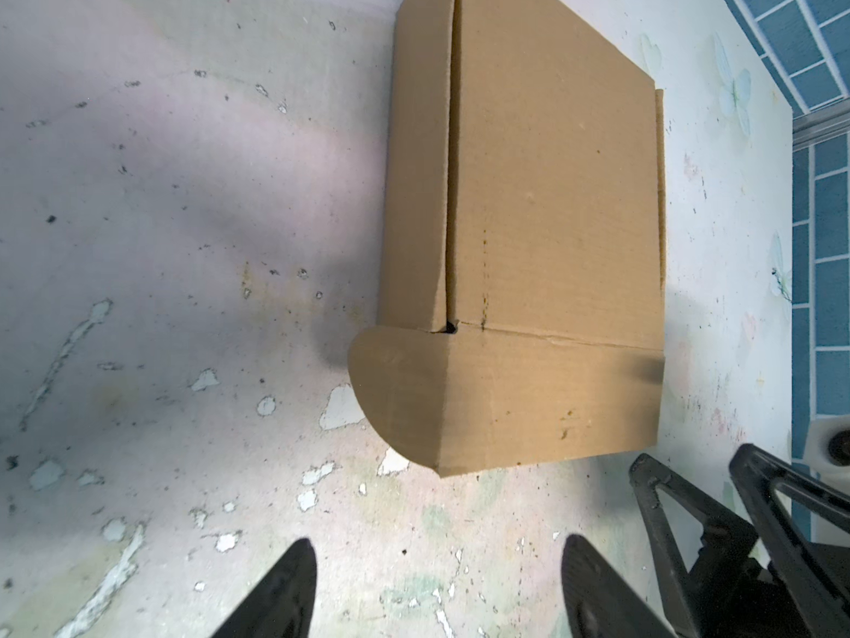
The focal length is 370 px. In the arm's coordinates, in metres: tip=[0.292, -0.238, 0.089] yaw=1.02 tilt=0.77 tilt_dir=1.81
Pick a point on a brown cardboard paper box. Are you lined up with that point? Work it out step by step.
Brown cardboard paper box: pixel (507, 368)
Spot straight below the gripper: (328, 475)
Offset right in the image ~ 0.051 m
Offset up in the image ~ 0.043 m
Image right, in the arm's axes = (cos(yaw), sin(yaw)) = (cos(1.02), sin(1.02)) = (0.523, 0.852)
Image up, in the arm's axes = (-sin(yaw), cos(yaw)) = (-0.852, 0.523)
Move = offset right * image right + offset up * image up = 0.051 * (0.523, 0.852) + 0.043 * (-0.852, 0.523) = (-0.010, 0.066) m
New position = tip + move = (0.292, -0.238) + (-0.010, 0.066) = (0.282, -0.172) m
Distance to move = sqrt((-0.010)**2 + 0.066**2) = 0.067 m
Lined up (within 0.02 m)? 0.067 >= 0.02, so no
